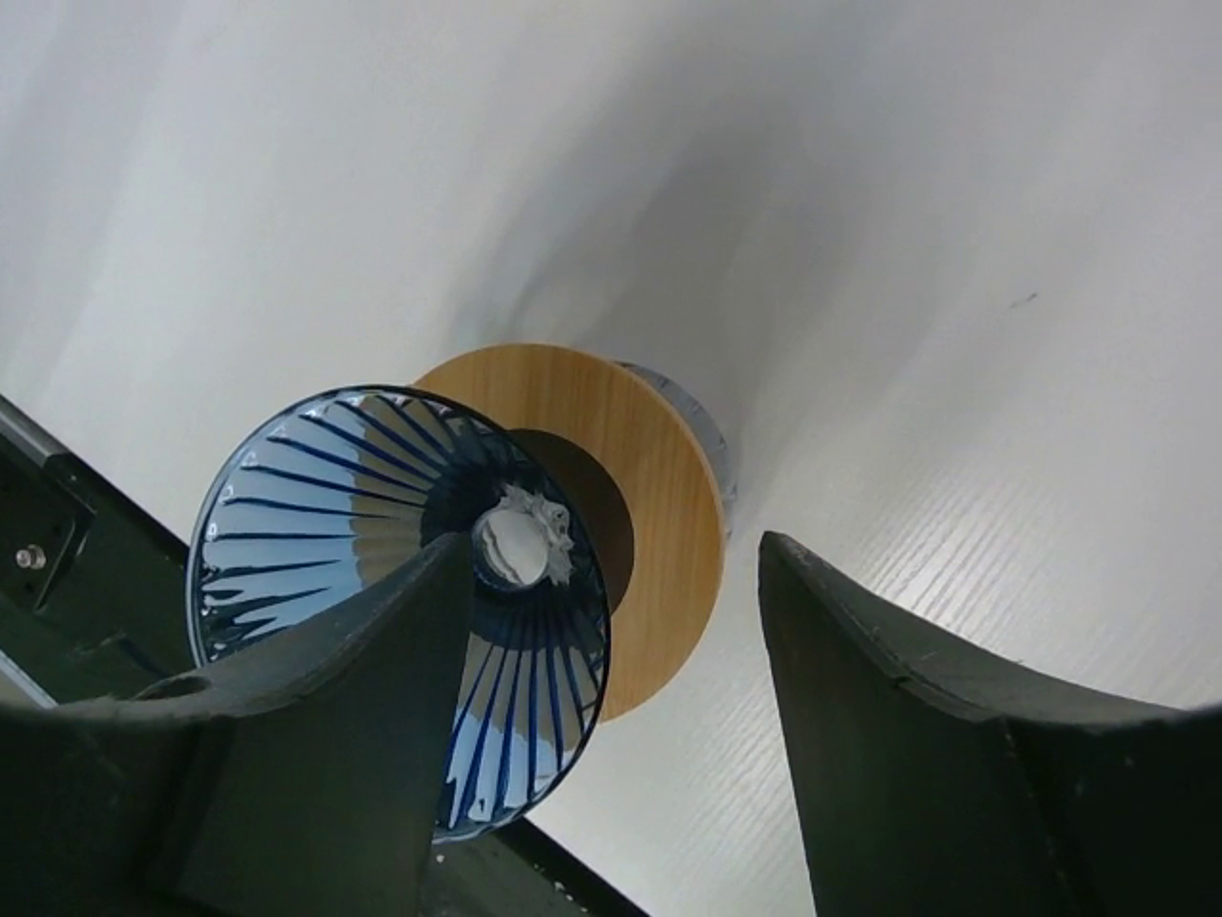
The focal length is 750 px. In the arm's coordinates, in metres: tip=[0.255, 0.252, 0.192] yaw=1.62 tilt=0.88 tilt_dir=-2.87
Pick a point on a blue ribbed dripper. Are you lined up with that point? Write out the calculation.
Blue ribbed dripper: at (392, 501)
Spot straight below the gripper: (678, 514)
Error right in the image ≈ -0.066 m
Error up in the image ≈ 0.006 m
Image right, in the arm's axes = (cos(yaw), sin(yaw)) = (cos(1.62), sin(1.62)) = (-0.049, 0.999)
Image up, in the arm's axes = (-sin(yaw), cos(yaw)) = (-0.999, -0.049)
Move = error right × image right + error up × image up = -0.066 × (-0.049, 0.999) + 0.006 × (-0.999, -0.049) = (-0.003, -0.066) m
New position = tip + move = (0.255, 0.252) + (-0.003, -0.066) = (0.252, 0.186) m
Length of the move = √((-0.003)² + (-0.066)²) = 0.066 m
Lined up (within 0.02 m)? 0.066 ≥ 0.02, so no
